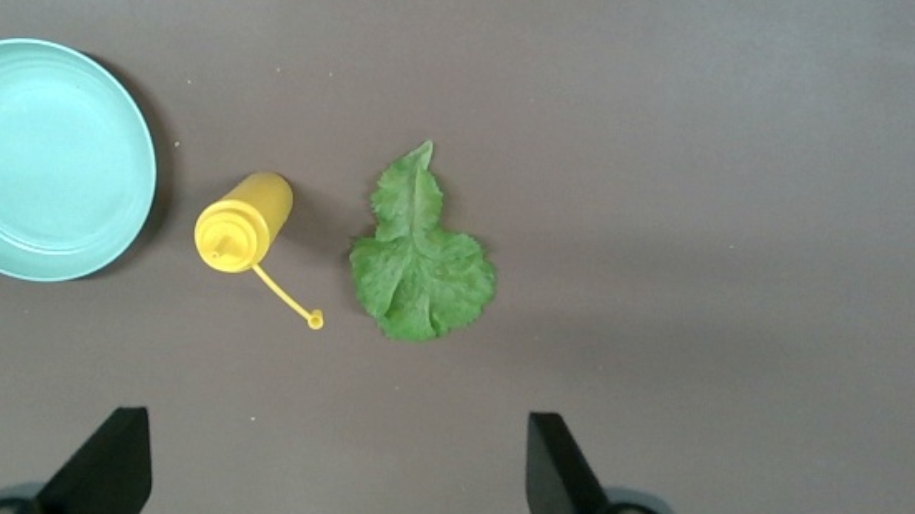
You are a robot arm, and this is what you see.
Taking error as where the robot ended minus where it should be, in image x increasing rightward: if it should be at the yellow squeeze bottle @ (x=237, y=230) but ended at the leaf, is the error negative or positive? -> Positive.
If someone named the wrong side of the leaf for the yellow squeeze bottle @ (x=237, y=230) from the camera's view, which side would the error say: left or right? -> Right.
